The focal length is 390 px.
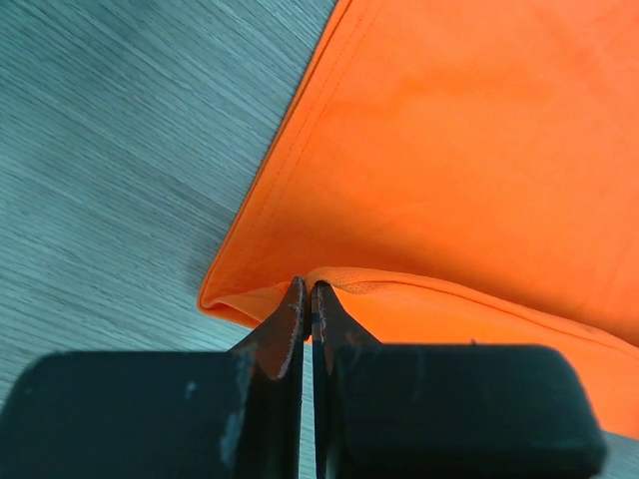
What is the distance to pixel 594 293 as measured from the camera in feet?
1.07

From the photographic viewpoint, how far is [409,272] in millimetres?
241

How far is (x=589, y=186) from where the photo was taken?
300 millimetres

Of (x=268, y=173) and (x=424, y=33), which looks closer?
(x=268, y=173)

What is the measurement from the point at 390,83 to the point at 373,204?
0.07 metres

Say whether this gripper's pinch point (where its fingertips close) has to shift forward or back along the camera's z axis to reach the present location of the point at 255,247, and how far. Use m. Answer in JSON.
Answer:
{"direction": "forward", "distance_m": 0.049}

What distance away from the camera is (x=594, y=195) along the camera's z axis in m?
0.30

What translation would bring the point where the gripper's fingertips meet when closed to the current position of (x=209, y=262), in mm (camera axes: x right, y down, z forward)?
(-51, -8, 40)

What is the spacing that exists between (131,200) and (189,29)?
0.257ft

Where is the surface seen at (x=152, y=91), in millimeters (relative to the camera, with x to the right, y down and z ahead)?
(-72, -65, 167)

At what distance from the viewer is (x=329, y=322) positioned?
99 mm

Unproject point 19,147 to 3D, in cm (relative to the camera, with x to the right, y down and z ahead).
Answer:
(-11.8, -3.7, 15.1)

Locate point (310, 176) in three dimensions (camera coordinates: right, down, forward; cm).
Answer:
(-0.5, -3.4, 20.4)

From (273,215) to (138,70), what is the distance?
8.7cm

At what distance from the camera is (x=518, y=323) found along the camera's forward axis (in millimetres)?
272

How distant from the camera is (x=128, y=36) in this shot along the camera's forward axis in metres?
0.16

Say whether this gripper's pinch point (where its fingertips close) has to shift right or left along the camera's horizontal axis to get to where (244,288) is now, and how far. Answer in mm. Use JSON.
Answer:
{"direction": "left", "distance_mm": 35}

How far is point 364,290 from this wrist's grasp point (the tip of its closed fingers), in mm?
67

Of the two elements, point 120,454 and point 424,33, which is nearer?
point 120,454

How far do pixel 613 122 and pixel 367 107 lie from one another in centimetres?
21.9

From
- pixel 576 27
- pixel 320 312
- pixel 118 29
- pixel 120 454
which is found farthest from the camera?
pixel 576 27

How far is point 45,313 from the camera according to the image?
165mm

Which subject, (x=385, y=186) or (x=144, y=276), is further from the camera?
(x=385, y=186)

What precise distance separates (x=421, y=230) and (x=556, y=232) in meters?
0.13

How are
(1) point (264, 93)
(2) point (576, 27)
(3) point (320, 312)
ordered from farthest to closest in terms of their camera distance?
(2) point (576, 27) > (1) point (264, 93) > (3) point (320, 312)

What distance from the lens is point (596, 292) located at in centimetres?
32.8

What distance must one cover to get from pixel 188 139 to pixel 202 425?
0.17 meters
